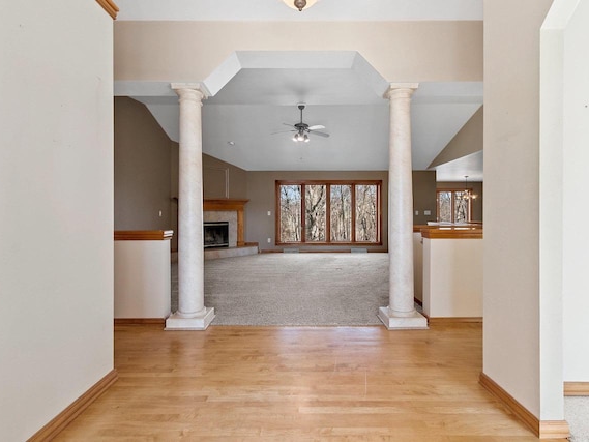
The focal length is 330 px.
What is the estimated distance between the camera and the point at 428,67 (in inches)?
126

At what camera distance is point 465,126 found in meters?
6.78

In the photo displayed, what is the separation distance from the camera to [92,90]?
2084mm

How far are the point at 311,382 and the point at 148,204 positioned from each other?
5.40 metres

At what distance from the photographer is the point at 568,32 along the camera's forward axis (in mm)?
1950

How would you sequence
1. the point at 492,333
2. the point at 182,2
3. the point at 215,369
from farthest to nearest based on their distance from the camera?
the point at 182,2 → the point at 215,369 → the point at 492,333

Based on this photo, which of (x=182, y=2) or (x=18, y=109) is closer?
(x=18, y=109)

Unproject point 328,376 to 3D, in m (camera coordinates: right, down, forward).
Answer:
(0.24, 1.09, 2.30)

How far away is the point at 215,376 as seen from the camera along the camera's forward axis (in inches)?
91.8

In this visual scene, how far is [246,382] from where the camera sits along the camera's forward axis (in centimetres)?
224

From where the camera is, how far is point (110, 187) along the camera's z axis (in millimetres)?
2273

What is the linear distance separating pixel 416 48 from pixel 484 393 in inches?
119

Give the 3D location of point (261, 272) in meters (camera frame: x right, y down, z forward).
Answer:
(-0.63, 0.98, 6.25)

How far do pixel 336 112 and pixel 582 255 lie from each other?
18.0 feet

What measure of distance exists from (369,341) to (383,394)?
0.89 m

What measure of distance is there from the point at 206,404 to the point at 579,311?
2375 mm

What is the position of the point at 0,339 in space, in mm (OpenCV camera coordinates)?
(-1277, 513, 1451)

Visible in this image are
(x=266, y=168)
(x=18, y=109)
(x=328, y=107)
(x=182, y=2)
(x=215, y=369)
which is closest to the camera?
(x=18, y=109)

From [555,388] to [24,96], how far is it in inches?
117

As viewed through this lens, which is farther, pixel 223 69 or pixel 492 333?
pixel 223 69

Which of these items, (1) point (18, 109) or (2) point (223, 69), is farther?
(2) point (223, 69)

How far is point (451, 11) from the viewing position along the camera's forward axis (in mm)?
3063

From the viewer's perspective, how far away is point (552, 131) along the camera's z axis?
1618 millimetres
